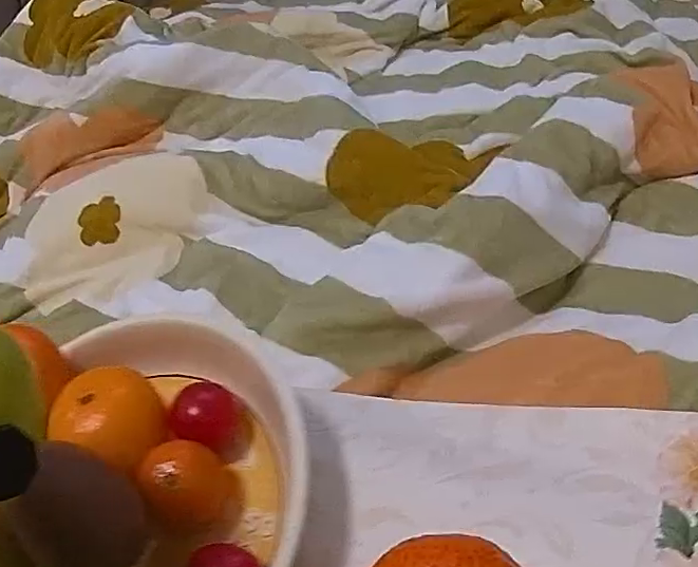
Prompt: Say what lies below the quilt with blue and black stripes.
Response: The stripes are green and white; a pale floral surface lies below.

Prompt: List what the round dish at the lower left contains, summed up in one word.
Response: Fruit

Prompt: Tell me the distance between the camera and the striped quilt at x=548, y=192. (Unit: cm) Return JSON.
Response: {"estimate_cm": 56.4}

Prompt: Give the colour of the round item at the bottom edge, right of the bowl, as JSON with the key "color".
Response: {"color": "orange"}

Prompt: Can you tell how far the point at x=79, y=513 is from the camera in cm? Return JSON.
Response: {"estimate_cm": 20.3}

